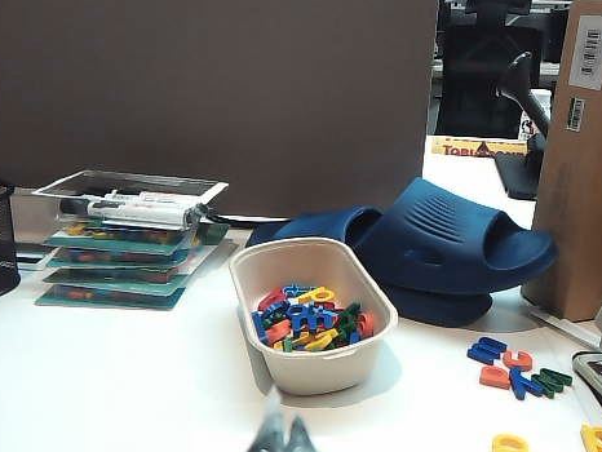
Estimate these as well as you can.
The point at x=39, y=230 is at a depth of 75.2 centimetres.
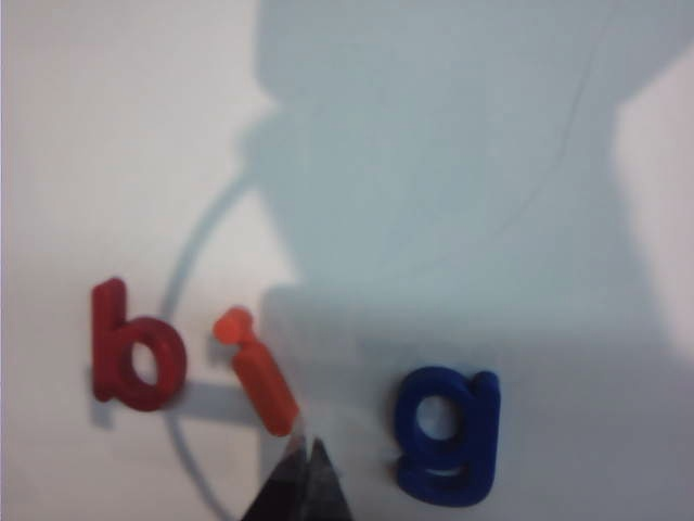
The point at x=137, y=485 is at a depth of 13.8 centimetres.
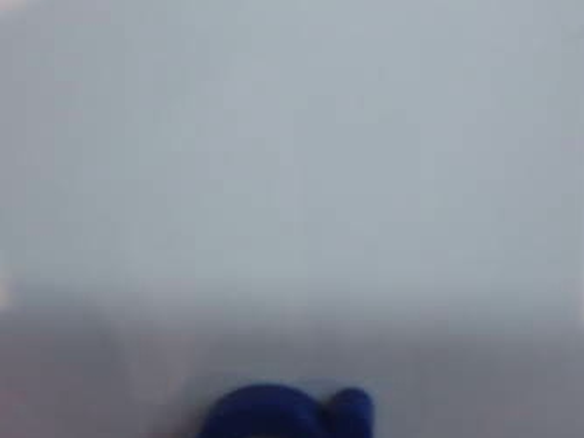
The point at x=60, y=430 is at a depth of 10.7 centimetres.
